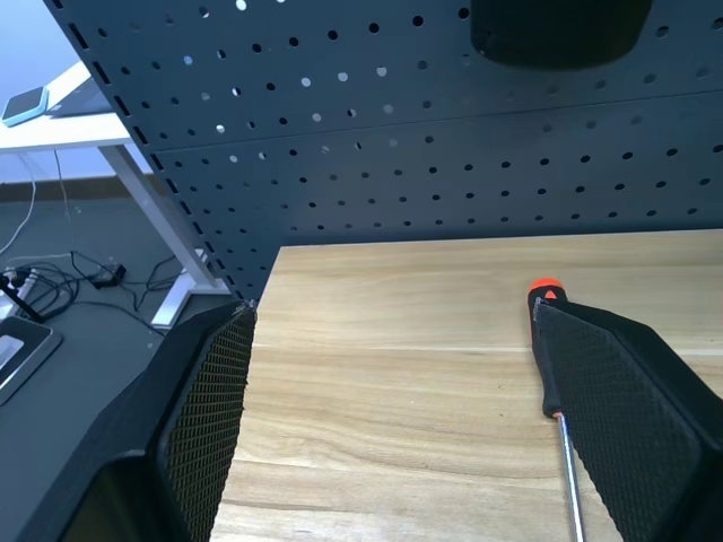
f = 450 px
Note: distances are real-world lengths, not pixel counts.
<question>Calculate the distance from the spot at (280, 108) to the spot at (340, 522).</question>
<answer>about 25.3 cm</answer>
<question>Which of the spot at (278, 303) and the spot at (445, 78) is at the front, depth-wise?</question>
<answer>the spot at (445, 78)</answer>
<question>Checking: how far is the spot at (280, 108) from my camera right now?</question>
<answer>about 29.9 cm</answer>
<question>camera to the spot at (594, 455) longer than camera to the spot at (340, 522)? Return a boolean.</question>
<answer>false</answer>
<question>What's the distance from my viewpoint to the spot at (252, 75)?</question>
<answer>about 28.2 cm</answer>
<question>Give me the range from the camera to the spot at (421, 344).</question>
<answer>about 29.2 cm</answer>
